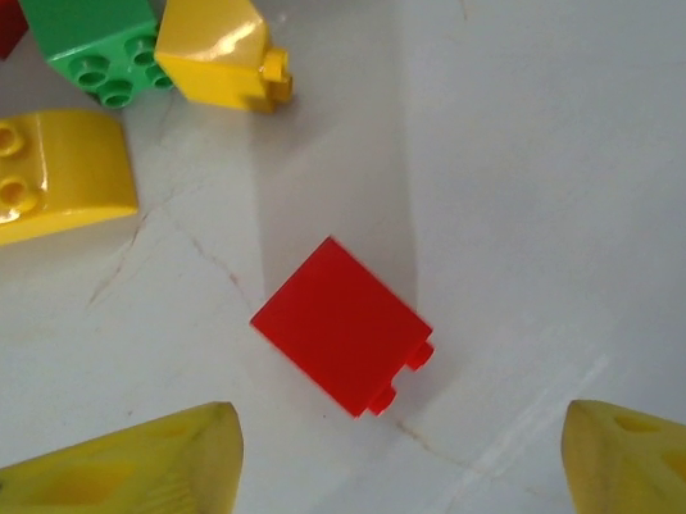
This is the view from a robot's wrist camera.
1. Moving left or right — which one takes the gripper away from the yellow wedge located at (219, 36)?
right
2. Is the gripper pointing at the red lego located at (341, 341) with an error of more than 40 millimetres? (Y/N)
N
3. The curved yellow lego located at (46, 177) to the right of the gripper? (Y/N)
N
4. To increase the distance from the green lego located at (91, 10), which vertical direction in the image should the gripper take?
down
5. With the green lego located at (91, 10) as reference, answer right or left: where is the red lego located at (341, 341) in the image?
right
6. Looking at the frame, which way is the red lego located at (341, 341) from the yellow wedge located at (219, 36), up or down?
down
